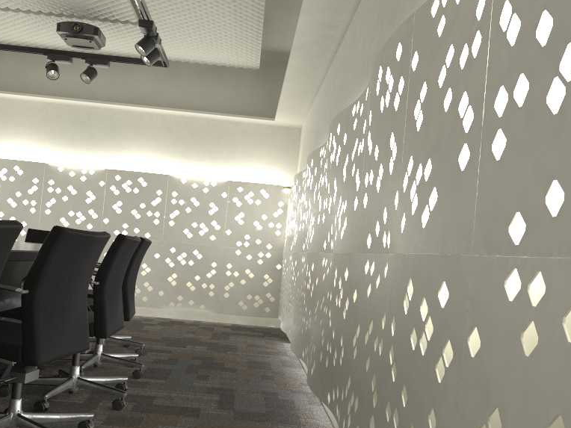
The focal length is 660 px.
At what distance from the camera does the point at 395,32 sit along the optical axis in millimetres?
1942

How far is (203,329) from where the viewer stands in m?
5.92

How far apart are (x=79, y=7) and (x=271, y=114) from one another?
2207mm

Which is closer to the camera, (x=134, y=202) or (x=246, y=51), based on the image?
(x=246, y=51)

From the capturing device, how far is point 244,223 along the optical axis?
650 cm

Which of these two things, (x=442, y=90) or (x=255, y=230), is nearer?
(x=442, y=90)

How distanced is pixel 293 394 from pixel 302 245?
137cm

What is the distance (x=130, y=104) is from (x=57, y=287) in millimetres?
4488

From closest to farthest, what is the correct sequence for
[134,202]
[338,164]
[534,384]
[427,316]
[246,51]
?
1. [534,384]
2. [427,316]
3. [338,164]
4. [246,51]
5. [134,202]

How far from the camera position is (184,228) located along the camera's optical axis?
21.1ft

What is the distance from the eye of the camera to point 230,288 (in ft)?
21.1

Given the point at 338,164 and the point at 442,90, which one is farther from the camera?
the point at 338,164

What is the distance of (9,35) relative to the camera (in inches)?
239

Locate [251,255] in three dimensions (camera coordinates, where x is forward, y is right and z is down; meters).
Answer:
(6.50, -0.33, 0.40)

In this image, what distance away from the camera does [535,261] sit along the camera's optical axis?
0.95 m

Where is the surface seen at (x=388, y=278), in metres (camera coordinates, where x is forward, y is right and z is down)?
(1.83, 0.28, 0.18)

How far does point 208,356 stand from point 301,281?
81 centimetres

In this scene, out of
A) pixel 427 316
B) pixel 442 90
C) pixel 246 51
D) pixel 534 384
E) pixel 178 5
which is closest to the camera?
pixel 534 384

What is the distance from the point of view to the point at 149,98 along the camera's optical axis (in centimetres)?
665

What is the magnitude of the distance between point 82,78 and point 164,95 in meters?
1.71

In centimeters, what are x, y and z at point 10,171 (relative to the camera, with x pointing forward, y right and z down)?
(636, -264, -41)

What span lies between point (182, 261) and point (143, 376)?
3028 millimetres

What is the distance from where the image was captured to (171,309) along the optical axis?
21.5 ft
